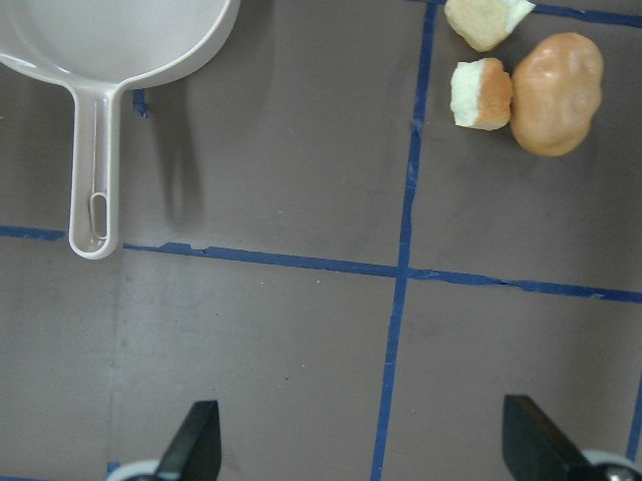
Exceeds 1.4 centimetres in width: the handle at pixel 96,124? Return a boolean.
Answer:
True
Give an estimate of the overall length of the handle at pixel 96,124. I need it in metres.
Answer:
0.125 metres
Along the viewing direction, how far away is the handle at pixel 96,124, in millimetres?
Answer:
339 millimetres
